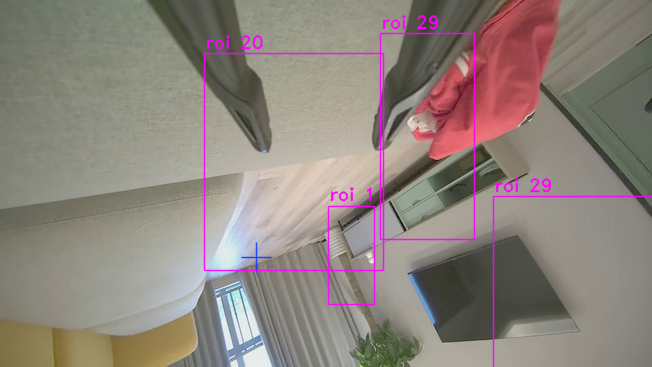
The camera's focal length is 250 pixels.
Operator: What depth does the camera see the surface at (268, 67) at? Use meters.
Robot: 0.21 m.
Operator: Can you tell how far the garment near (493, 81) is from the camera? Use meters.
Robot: It's roughly 0.31 m from the lens.
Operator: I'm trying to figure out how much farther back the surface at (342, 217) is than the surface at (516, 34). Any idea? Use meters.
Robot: The surface at (342, 217) is farther by 2.80 m.
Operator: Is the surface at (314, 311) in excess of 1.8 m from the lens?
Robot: yep
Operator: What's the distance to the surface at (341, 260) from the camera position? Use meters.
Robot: It's about 3.34 m away.
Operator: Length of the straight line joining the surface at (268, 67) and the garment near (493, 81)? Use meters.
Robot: Roughly 0.28 m.
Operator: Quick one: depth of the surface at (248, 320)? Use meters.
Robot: Around 3.22 m.
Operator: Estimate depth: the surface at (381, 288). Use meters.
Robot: Around 3.14 m.
